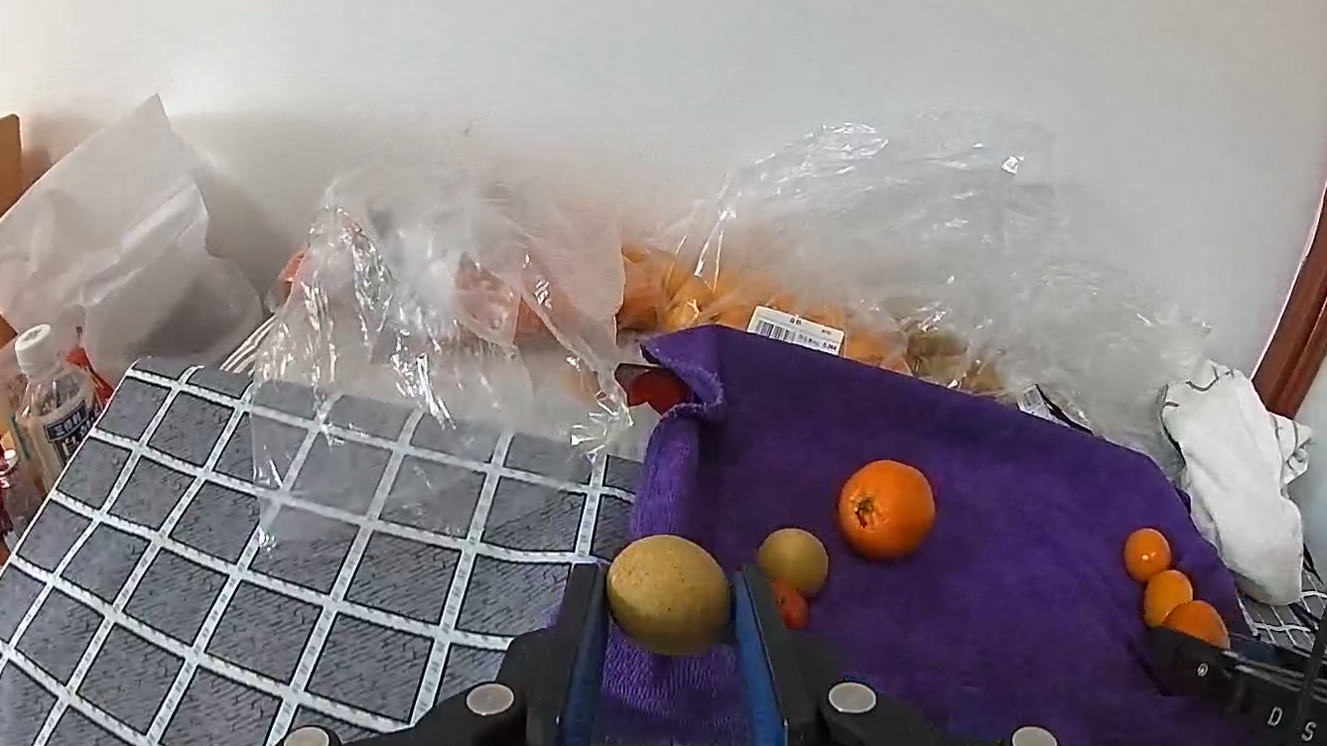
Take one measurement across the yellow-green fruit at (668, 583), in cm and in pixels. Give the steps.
True size ≈ 2.3 cm
Edge pixels: (668, 535), (668, 654)
Size in pixels = 654 - 535 = 119 px
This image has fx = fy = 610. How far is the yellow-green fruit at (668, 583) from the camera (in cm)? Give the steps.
Depth = focal length · true size / size in pixels = 610 · 2.3 / 119 = 11.8 cm
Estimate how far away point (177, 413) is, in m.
0.217
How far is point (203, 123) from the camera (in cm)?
36.5
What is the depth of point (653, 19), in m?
0.345
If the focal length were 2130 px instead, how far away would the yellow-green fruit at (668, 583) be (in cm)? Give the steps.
Depth = focal length · true size / size in pixels = 2130 · 2.3 / 119 = 41.2 cm
